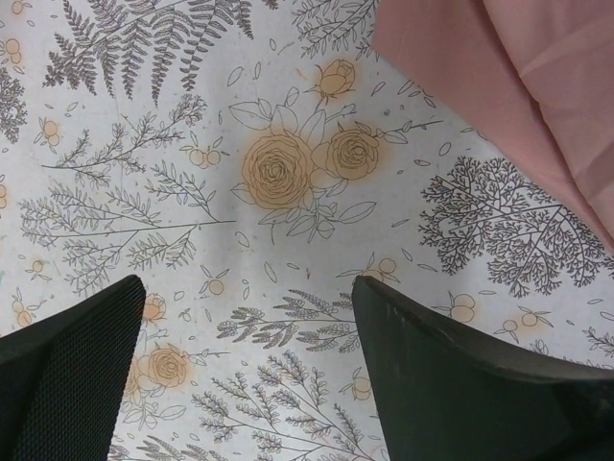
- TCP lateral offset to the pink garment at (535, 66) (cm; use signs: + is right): 11
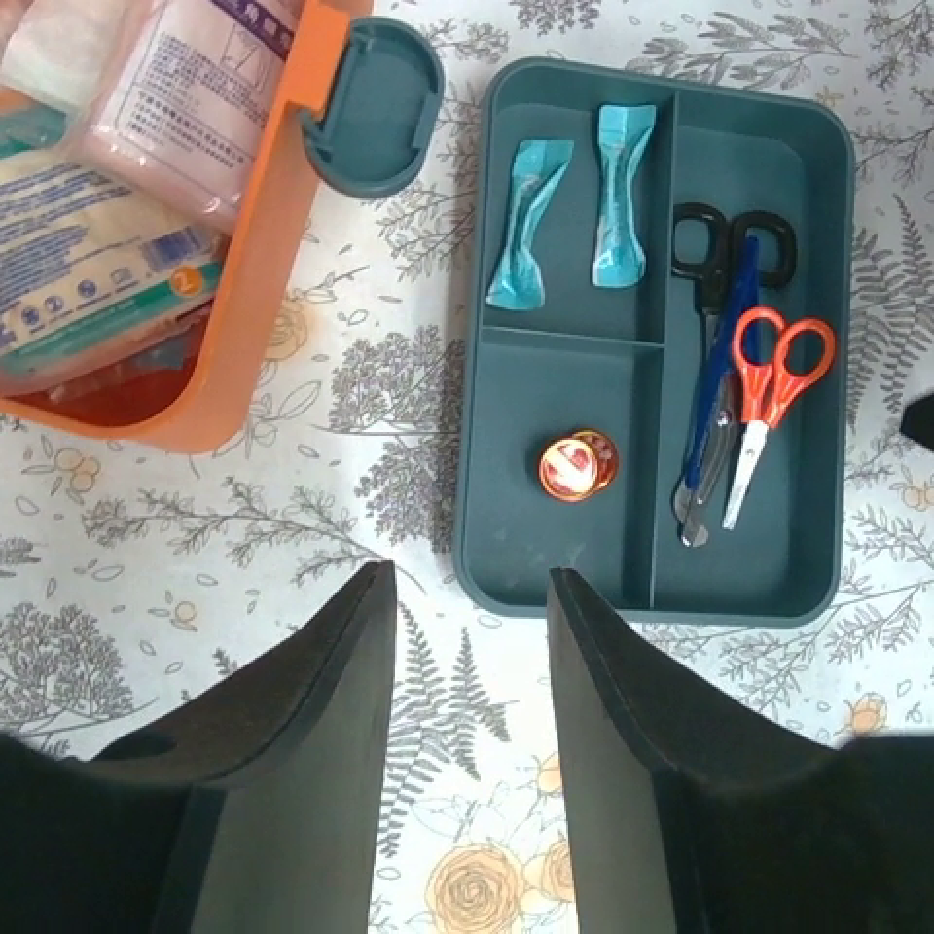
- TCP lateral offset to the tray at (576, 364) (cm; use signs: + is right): 4
